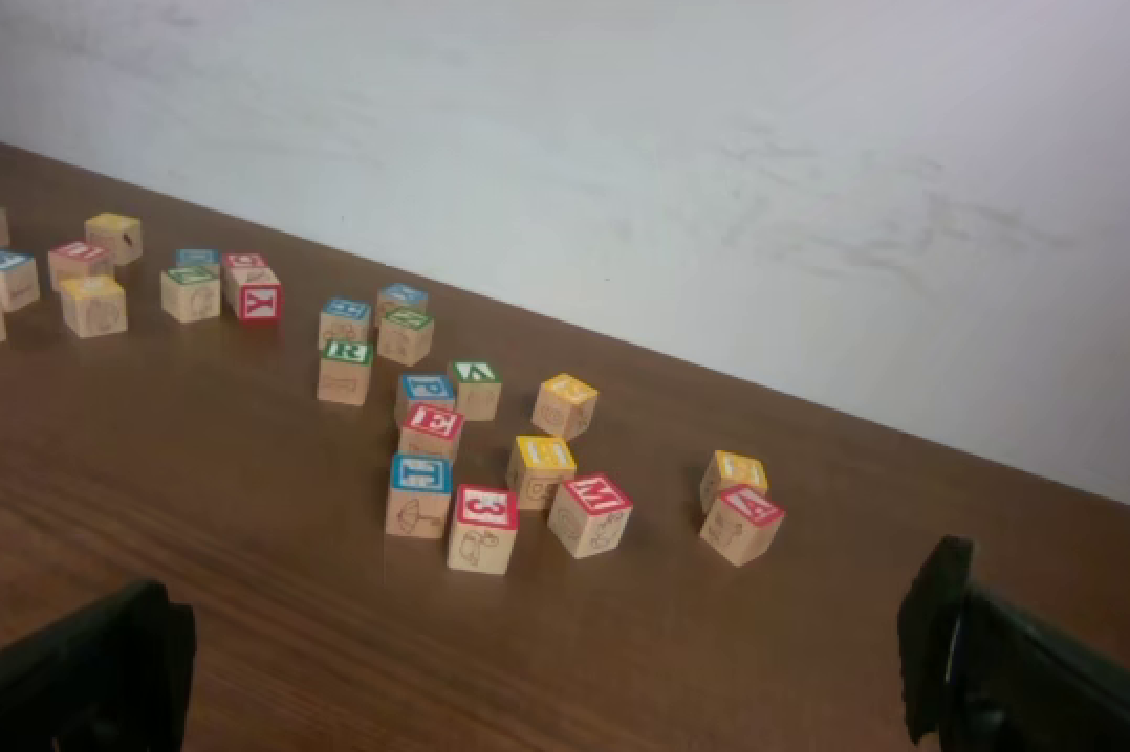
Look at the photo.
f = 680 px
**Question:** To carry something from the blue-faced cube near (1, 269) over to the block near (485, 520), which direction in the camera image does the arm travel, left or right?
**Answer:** right

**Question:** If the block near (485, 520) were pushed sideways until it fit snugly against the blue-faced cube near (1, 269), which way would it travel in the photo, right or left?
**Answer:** left

